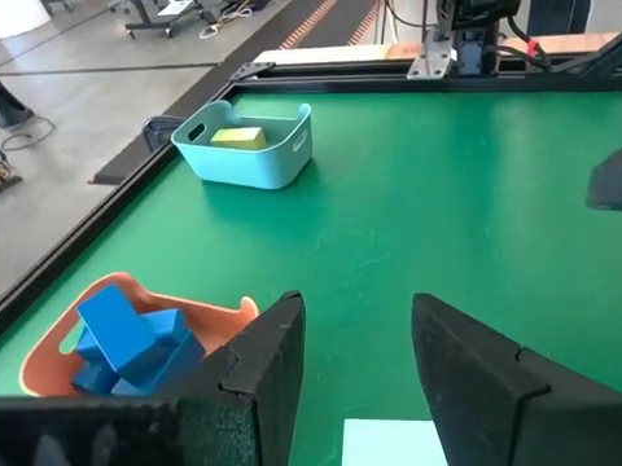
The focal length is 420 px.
Shift needed to aim at the orange tray at pixel (49, 363), excluding any forward motion?
Options: right by 8.0 in, up by 5.1 in | left by 8.0 in, down by 5.1 in | left by 8.0 in, up by 5.1 in | right by 8.0 in, down by 5.1 in
Answer: left by 8.0 in, down by 5.1 in
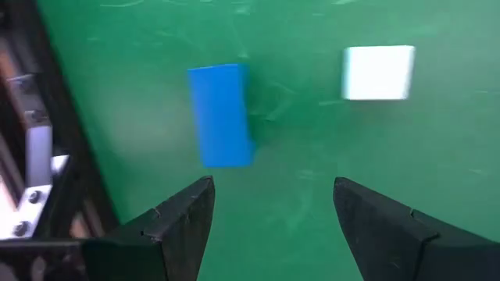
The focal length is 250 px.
Shift needed to aim at the pale mint block at pixel (378, 73), excluding any forward motion?
Options: right by 2.3 in, down by 1.7 in | left by 2.3 in, down by 1.7 in | left by 2.3 in, up by 1.7 in | right by 2.3 in, up by 1.7 in
Answer: right by 2.3 in, up by 1.7 in
